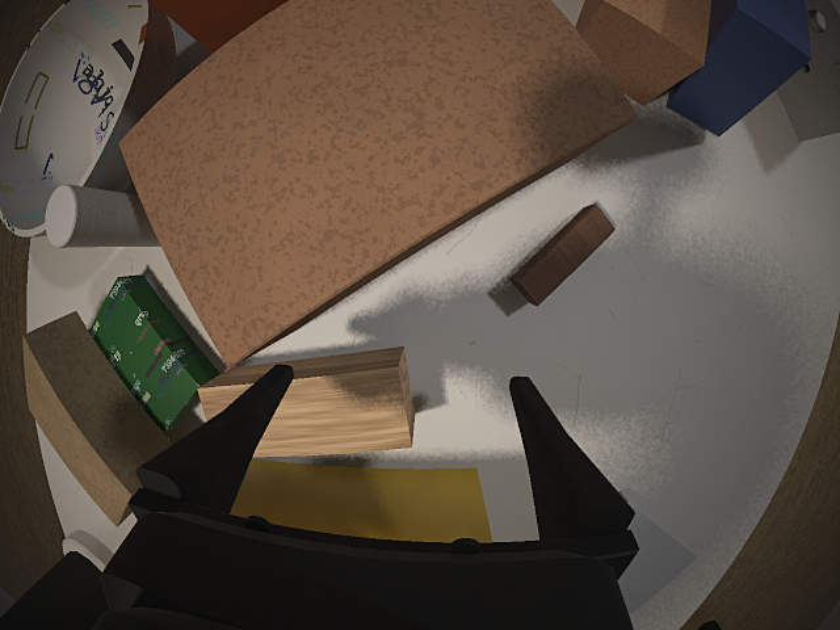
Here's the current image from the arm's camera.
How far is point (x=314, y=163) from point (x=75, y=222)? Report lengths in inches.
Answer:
4
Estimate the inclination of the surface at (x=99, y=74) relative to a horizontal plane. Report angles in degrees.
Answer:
40
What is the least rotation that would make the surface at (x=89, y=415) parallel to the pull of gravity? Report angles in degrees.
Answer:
16
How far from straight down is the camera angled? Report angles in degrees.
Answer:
9
